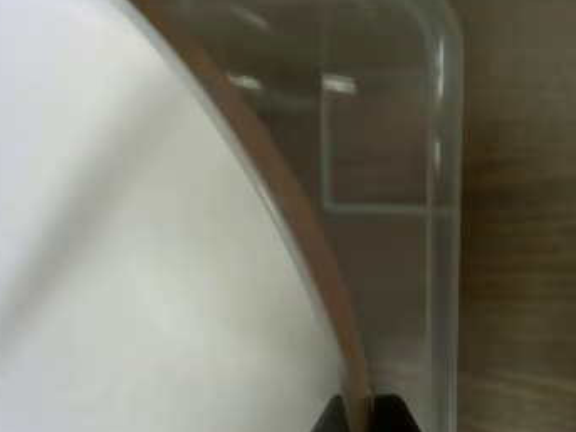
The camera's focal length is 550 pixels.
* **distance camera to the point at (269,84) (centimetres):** 32.9
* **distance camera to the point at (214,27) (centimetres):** 33.9
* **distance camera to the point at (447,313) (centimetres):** 30.2
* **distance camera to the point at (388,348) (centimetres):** 31.9
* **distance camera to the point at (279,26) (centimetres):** 32.2
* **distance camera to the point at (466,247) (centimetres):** 29.4
